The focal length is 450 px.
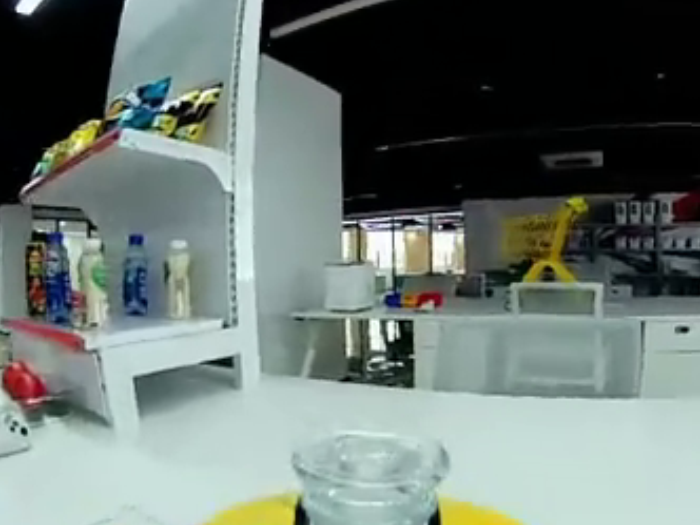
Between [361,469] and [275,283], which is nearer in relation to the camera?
[361,469]

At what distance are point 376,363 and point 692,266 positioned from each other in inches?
169.97

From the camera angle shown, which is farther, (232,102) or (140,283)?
(140,283)

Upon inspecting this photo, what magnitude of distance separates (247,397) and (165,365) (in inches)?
7.92

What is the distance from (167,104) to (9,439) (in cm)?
75.5

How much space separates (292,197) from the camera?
3054 mm

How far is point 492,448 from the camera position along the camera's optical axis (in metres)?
0.582

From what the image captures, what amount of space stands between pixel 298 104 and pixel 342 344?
1835mm

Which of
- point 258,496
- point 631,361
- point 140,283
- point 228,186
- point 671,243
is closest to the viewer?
point 258,496

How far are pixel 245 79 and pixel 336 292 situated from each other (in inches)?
67.68

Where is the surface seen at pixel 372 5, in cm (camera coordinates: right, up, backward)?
(12.6, 168.7, -256.2)

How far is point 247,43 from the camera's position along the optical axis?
998 millimetres

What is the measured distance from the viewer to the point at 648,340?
1.678m

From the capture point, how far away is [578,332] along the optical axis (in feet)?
2.670

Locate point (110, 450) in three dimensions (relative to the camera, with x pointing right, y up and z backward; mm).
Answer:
(-382, -289, -583)

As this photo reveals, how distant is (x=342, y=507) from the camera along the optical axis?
0.277 feet

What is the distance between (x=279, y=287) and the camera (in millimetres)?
2848

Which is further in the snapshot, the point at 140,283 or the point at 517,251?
the point at 517,251

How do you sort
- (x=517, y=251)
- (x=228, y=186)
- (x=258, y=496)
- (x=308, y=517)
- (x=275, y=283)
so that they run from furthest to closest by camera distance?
(x=275, y=283) > (x=517, y=251) > (x=228, y=186) > (x=258, y=496) > (x=308, y=517)

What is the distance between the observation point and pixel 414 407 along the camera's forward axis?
0.806 m

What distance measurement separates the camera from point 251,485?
50.3 cm

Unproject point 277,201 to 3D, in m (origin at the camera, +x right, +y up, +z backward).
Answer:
(-0.483, 0.408, -2.915)

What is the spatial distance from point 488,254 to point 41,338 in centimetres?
512.8
